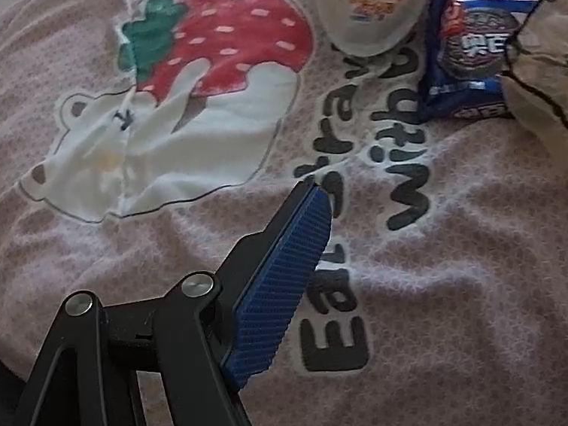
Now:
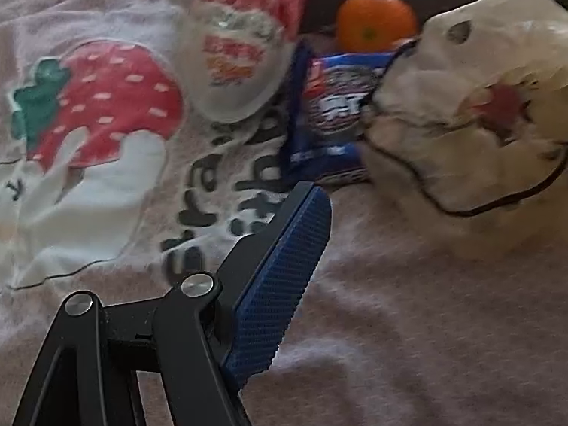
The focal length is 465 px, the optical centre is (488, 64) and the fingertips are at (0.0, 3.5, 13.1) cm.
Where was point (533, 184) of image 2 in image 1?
out of view
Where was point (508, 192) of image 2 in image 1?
out of view
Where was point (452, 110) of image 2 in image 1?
out of view
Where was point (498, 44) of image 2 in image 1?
out of view
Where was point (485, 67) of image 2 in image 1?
out of view
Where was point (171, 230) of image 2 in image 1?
[305, 157]
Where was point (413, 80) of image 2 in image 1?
[555, 24]
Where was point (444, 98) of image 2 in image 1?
out of view
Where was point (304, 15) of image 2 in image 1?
out of view
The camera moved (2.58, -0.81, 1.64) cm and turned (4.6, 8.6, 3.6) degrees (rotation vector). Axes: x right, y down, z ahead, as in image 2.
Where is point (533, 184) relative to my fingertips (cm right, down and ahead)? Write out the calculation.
Match in image 1: out of view, so can't triangulate
Depth by eye ≈ 14.5 cm
Right of the camera ≈ 1.4 cm
Down from the camera ≈ 3.9 cm
From the fingertips = (right, down, depth) − fingertips = (1.4, 3.9, 14.5) − (0.0, 3.5, 13.1) = (1.4, 0.4, 1.4) cm
Between the fingers? maybe
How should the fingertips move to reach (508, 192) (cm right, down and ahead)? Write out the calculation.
Match in image 1: out of view, so can't triangulate
Depth by eye ≈ 14.6 cm
Right of the camera = (x − centre x) × depth ÷ focal length = (508 − 488) × 14.6 ÷ 465 = 0.6 cm
Down from the camera = (y − centre y) × depth ÷ focal length = (192 − 64) × 14.6 ÷ 465 = 4.0 cm
From the fingertips = (right, down, depth) − fingertips = (0.6, 4.0, 14.6) − (0.0, 3.5, 13.1) = (0.6, 0.5, 1.5) cm
Between the fingers? maybe
